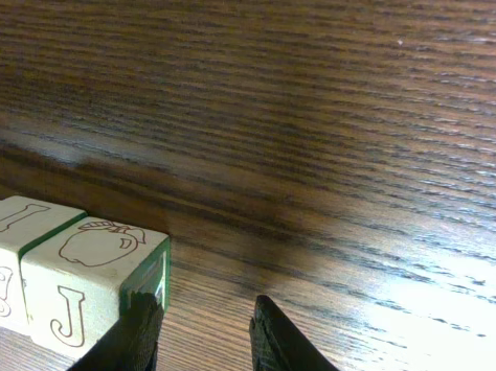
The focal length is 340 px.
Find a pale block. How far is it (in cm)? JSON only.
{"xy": [103, 261], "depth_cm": 8.8}
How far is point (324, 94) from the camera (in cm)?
8.1
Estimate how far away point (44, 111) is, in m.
0.109
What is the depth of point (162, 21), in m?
0.088
